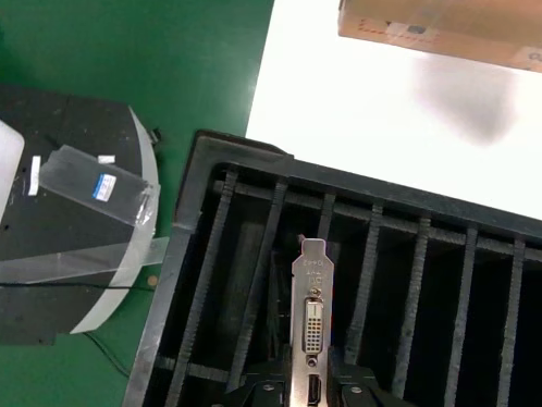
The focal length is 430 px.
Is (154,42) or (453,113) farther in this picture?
(154,42)

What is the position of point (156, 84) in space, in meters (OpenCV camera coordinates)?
(-0.317, -0.330, 1.186)

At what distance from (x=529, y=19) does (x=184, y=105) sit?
35.78 inches

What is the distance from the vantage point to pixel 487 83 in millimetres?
506

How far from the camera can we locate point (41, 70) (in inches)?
46.63

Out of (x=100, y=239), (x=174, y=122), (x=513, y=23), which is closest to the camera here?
(x=513, y=23)

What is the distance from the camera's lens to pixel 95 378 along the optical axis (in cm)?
104.6

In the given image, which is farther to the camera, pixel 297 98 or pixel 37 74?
pixel 37 74

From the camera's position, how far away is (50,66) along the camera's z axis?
118.7 cm

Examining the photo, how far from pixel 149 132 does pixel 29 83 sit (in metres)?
0.362

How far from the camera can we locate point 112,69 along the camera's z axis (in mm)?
1191

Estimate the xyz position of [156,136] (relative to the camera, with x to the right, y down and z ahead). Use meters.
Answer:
(-0.299, -0.175, 1.121)

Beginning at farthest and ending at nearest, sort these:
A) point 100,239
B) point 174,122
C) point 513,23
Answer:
point 174,122
point 100,239
point 513,23

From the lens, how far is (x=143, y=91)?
1.181 m

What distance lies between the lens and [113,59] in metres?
1.197

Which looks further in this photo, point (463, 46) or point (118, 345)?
point (118, 345)

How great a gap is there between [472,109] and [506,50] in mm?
75

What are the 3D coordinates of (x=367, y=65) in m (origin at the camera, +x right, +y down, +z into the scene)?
(0.115, -0.165, 0.505)

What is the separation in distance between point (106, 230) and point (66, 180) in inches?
5.24

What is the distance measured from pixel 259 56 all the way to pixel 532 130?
86.3 centimetres

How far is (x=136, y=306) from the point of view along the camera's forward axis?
1.082 metres

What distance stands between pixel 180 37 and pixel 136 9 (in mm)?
156

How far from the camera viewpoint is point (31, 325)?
2.804 ft
